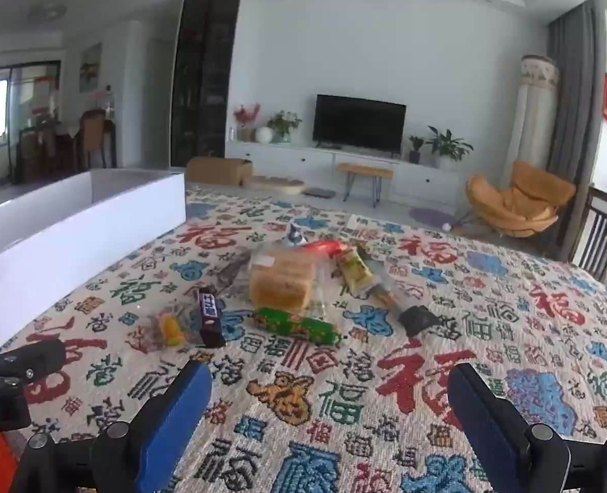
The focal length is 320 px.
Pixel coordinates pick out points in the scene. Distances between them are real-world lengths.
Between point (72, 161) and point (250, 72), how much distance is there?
2549 mm

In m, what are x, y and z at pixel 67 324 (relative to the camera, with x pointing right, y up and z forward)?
(-0.284, -0.083, 0.292)

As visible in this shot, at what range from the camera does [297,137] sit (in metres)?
3.087

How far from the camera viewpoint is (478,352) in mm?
303

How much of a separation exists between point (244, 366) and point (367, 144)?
2904 millimetres

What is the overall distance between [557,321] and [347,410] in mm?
378

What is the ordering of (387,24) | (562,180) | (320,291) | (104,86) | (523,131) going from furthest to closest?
1. (104,86)
2. (387,24)
3. (523,131)
4. (562,180)
5. (320,291)

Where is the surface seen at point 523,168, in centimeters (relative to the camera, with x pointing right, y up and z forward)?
(174.6, 67.8, 204.7)

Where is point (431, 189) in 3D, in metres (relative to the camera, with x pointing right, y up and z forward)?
(1.149, 0.536, 2.680)

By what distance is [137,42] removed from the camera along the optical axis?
3343 millimetres

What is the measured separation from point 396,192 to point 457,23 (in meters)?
1.874

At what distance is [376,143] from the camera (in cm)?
285.0

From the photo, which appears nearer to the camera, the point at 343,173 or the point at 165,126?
the point at 343,173

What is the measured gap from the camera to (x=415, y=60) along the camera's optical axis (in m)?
2.491

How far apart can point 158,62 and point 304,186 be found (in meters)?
3.187

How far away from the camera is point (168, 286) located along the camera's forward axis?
1.275 ft

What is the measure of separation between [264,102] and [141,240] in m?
2.975

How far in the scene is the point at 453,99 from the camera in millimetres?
2496

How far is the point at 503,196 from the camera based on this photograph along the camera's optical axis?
2024 mm

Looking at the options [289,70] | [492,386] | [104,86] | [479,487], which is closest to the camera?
[479,487]

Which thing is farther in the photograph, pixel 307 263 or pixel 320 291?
pixel 320 291

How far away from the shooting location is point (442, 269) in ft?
1.636

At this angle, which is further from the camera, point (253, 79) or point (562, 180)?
point (253, 79)
